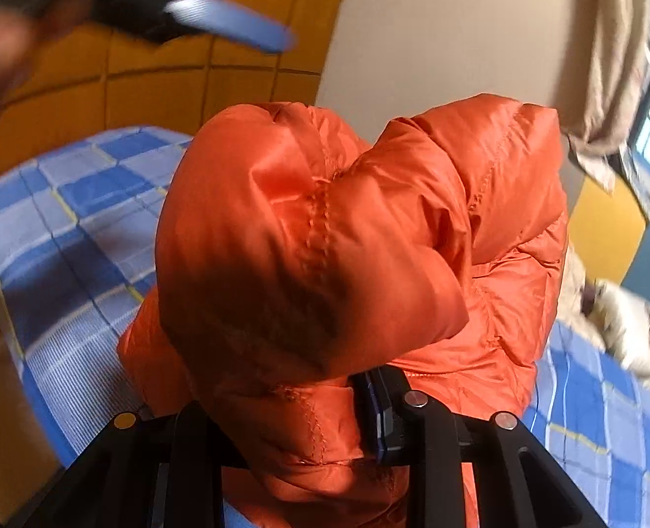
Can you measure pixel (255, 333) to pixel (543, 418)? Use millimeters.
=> 403
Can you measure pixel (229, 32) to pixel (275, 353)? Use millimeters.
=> 147
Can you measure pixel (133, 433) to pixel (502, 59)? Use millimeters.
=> 1556
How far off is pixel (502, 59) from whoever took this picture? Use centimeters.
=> 94.6
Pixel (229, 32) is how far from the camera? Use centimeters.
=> 11.2
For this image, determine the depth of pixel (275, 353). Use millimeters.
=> 71
